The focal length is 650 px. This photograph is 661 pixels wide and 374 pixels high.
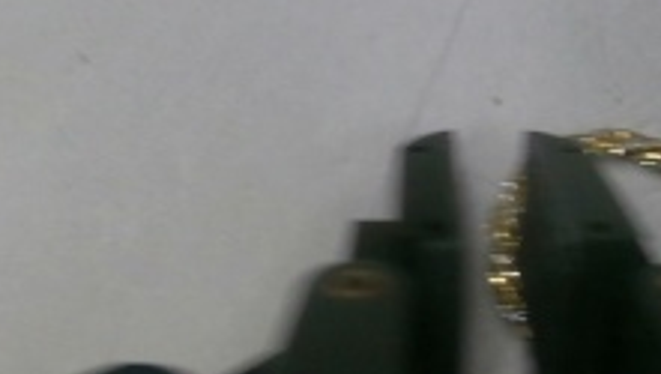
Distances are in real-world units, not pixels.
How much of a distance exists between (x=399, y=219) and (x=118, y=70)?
0.07 meters

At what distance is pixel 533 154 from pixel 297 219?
4.0cm

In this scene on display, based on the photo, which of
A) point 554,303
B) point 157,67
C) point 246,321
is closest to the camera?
point 554,303

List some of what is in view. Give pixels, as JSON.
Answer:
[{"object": "bracelet", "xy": [503, 252]}]

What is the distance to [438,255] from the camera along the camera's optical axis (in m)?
0.08

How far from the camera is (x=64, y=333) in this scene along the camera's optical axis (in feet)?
0.35

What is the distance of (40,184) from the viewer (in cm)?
11.7

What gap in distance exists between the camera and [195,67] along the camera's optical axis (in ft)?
0.40

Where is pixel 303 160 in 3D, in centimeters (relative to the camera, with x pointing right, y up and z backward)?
(-0.4, 0.4, -11.3)

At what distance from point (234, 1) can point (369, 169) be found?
0.04m

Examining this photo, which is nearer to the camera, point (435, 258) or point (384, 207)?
point (435, 258)

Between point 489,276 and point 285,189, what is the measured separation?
37 mm

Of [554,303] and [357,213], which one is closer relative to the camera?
[554,303]

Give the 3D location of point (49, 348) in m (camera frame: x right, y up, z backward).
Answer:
(-0.043, -0.025, -0.106)

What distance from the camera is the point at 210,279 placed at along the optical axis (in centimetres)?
10.7

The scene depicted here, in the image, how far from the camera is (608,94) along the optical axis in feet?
0.36

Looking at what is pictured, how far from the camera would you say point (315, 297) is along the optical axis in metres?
0.07

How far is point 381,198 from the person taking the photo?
0.353 ft
